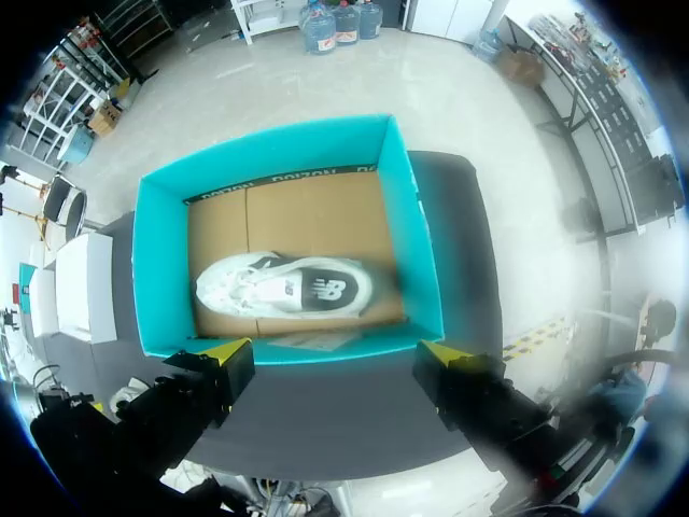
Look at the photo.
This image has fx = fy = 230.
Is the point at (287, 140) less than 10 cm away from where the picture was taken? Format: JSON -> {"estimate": false}
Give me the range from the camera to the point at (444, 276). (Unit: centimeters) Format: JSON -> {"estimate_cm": 37.6}
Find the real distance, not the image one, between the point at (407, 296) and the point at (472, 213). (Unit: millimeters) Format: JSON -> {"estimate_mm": 222}
